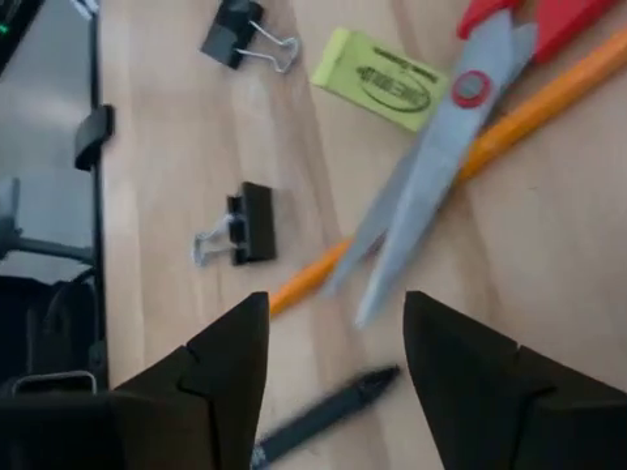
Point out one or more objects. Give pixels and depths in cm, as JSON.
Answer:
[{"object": "orange pencil", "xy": [500, 124], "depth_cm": 12.3}, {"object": "red-handled scissors", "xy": [435, 196], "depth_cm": 13.0}]

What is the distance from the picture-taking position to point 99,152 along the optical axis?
30.4cm

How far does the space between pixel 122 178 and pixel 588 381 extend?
28.0 cm

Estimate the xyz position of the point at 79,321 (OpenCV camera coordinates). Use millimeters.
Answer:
(-155, 57, 269)

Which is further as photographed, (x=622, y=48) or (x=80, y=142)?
(x=80, y=142)

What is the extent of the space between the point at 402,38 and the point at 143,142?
0.181m

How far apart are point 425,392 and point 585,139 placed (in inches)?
3.11

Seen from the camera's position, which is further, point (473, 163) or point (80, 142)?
point (80, 142)

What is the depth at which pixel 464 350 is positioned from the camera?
75 millimetres

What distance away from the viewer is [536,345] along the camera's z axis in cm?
11.5

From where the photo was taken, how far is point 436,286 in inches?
5.26

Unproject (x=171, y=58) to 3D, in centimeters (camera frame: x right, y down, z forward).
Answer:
(-8.7, -10.9, 25.4)

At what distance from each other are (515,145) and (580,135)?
0.052 feet

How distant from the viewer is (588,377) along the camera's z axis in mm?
64

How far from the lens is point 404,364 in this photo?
5.39 inches

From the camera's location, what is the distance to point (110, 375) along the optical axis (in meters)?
0.258

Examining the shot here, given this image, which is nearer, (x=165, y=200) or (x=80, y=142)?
(x=165, y=200)

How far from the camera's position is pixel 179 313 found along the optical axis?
21.7 cm
